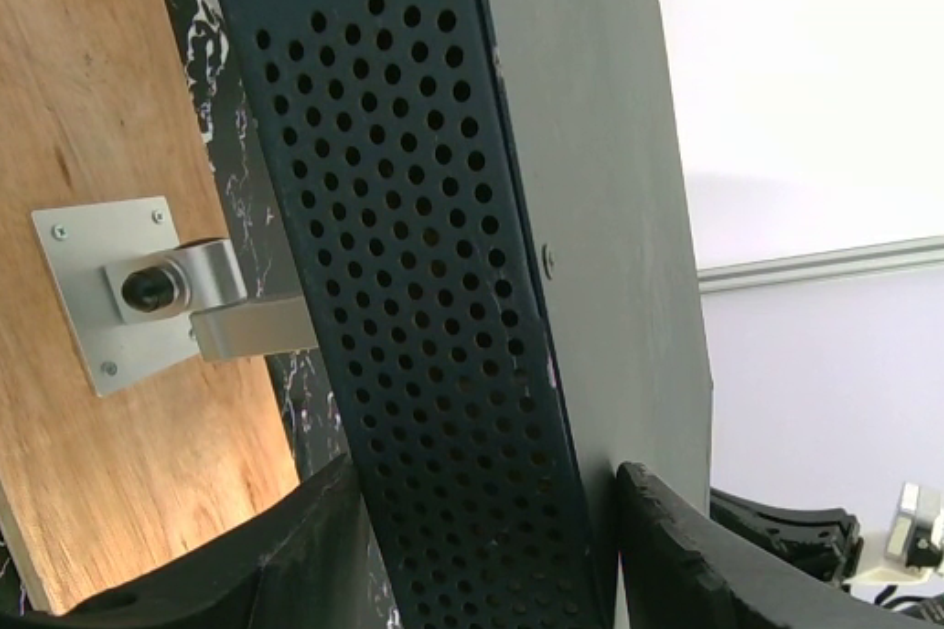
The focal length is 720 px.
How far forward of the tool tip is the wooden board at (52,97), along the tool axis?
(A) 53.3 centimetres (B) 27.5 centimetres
B
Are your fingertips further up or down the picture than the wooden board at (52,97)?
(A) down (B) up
A
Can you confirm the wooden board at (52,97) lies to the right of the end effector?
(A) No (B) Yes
A
